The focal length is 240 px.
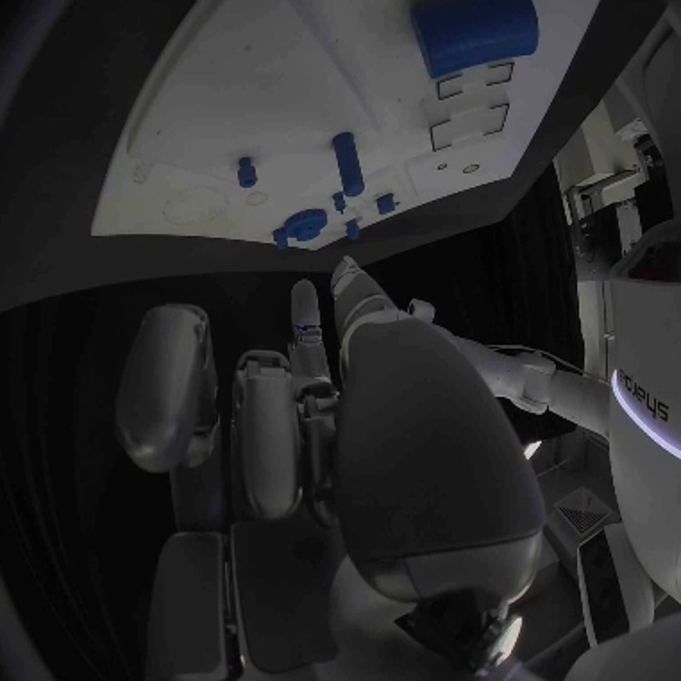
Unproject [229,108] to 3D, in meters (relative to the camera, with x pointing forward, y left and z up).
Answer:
(0.102, 0.062, 0.103)

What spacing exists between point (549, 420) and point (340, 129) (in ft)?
5.20

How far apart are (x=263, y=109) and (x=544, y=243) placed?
1.57 m

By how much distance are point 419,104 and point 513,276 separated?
1.34 m

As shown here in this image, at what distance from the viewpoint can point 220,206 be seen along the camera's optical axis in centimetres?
21.8

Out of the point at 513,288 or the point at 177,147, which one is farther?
the point at 513,288

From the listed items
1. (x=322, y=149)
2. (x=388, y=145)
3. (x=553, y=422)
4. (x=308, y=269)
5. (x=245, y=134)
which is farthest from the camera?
(x=553, y=422)

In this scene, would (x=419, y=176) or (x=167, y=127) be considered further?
(x=419, y=176)

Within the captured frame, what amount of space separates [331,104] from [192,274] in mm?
351

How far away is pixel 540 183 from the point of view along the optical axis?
1.00 meters

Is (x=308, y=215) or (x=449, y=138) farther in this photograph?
(x=308, y=215)

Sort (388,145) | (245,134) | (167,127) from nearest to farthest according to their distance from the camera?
(167,127)
(245,134)
(388,145)

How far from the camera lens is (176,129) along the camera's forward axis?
9.7 cm

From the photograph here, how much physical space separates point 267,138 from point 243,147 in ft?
0.05

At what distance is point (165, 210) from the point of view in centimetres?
17.9

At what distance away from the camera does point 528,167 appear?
0.892 ft

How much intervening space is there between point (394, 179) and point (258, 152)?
0.18m

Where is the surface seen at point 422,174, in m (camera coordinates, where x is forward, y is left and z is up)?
(0.261, -0.099, 0.165)

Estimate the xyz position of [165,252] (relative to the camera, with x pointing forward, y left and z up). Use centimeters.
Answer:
(25.8, 22.6, 9.2)

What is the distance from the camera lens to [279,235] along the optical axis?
0.33 metres

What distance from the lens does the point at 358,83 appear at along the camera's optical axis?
125 millimetres

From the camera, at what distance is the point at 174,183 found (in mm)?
154

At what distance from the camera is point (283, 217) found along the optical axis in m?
0.30
